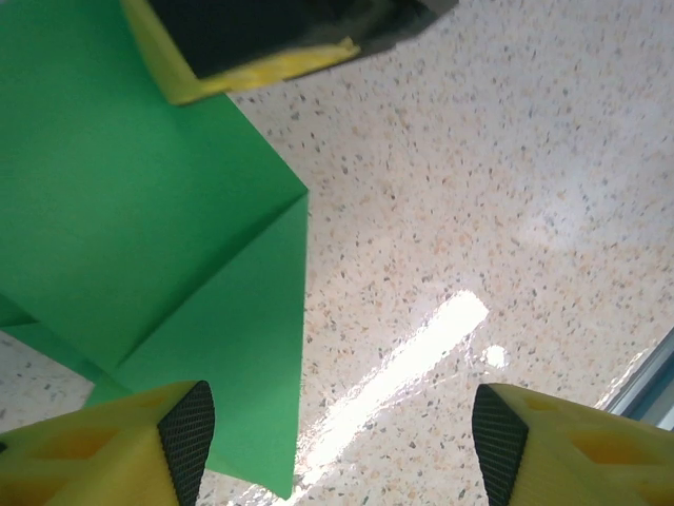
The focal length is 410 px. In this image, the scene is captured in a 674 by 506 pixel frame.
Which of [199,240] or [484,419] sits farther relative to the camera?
[199,240]

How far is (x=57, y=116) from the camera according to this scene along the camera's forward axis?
4.46 inches

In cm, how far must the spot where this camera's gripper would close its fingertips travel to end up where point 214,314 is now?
6.2

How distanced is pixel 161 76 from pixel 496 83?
0.184 meters

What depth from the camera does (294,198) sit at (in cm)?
13.6

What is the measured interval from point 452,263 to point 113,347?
0.156 meters

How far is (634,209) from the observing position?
24.5cm

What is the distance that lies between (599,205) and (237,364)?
0.222 m

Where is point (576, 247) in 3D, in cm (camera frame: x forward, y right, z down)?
(23.3, 13.7, -0.3)

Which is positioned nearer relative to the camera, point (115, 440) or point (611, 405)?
point (115, 440)

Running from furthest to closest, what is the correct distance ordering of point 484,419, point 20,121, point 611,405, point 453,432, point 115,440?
1. point 611,405
2. point 453,432
3. point 20,121
4. point 484,419
5. point 115,440

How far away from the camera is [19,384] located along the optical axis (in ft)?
0.524

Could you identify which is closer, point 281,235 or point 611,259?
point 281,235

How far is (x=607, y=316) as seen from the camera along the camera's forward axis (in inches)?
9.27

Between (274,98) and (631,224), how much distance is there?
220mm

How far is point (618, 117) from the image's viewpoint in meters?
0.247

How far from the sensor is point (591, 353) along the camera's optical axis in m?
0.231

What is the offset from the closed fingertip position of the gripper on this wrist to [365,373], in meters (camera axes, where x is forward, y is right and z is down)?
(0.103, 0.013, 0.024)

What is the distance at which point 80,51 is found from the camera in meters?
0.112

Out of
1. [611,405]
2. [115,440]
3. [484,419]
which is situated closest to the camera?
[115,440]

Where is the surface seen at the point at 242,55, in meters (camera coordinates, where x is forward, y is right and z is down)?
(0.091, -0.021, -0.044)

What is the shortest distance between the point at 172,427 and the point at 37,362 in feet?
0.410

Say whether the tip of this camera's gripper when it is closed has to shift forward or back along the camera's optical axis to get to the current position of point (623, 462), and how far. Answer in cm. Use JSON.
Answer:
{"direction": "back", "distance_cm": 2.7}

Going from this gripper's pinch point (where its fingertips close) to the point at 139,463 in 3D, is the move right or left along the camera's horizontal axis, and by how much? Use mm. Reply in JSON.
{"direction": "left", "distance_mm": 32}

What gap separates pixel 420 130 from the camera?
0.212m

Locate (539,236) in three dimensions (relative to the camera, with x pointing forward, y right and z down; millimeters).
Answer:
(227, 113, -9)

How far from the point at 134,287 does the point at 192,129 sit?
52 mm
